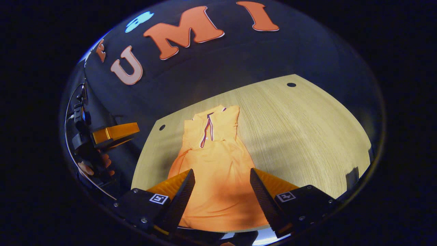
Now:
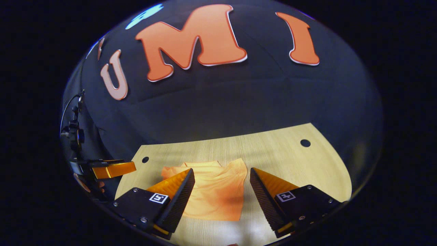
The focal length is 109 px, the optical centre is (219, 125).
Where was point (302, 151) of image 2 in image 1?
[291, 90]
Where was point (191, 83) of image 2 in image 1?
[191, 55]
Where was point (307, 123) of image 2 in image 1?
[292, 74]
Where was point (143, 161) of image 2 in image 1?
[160, 129]
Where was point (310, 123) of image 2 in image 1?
[294, 74]
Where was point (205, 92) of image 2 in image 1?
[203, 59]
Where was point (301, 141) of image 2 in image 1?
[288, 84]
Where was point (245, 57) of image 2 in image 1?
[223, 33]
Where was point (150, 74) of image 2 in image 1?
[162, 55]
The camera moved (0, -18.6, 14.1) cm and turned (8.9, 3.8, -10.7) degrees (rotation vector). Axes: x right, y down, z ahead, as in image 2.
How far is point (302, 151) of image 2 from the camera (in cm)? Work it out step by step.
Same point in image 1: (291, 90)
Lens distortion: too large to triangulate
Depth ~ 35.2 cm
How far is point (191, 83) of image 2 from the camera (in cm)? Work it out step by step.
Same point in image 1: (191, 55)
Lens distortion: too large to triangulate
Depth ~ 34.7 cm
